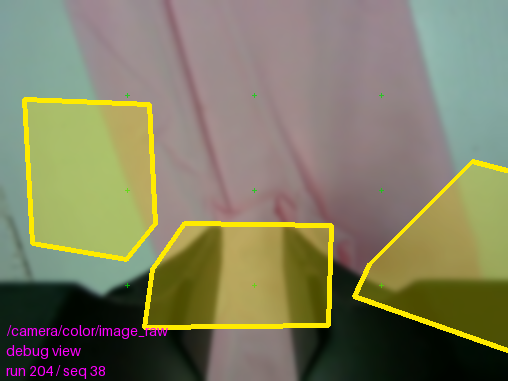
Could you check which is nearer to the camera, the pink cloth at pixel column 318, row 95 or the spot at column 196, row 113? The pink cloth at pixel column 318, row 95 is the nearer one.
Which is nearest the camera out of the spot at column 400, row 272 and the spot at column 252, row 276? I'd say the spot at column 400, row 272.
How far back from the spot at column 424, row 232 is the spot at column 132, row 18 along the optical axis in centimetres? About 4.1 cm further away.
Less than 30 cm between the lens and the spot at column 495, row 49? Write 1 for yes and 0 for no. 1
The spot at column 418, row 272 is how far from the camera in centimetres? It's roughly 21.5 cm from the lens.
